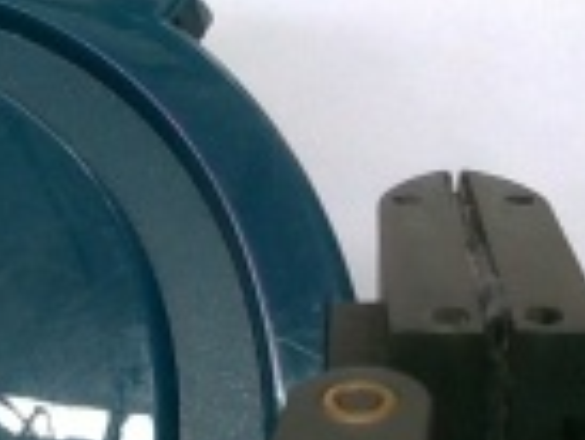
1. Give me the depth of point column 49, row 134. A rough figure will do. Tell me briefly.
I'd say 15 cm.
2. What is the depth value of point column 241, row 70? A rough figure will do. Tell me briefly.
I'd estimate 20 cm.
3. How far would I have to move to get from point column 459, row 126 to point column 160, row 181 in a straight line? A rough figure will do. Tell me briefly.
About 8 cm, straight-line.
4. How far is point column 241, row 70 to point column 49, row 134? A rough figure will do. Tell me briefly.
Somewhere around 6 cm.
5. Measure how far point column 27, row 160 and point column 437, row 356 are from each other. A rough figure will do. Tell me briefly.
roughly 9 cm
6. So how far away from us is point column 459, row 126 in this picture? A rough figure will do. Tell me briefly.
About 19 cm from the camera.
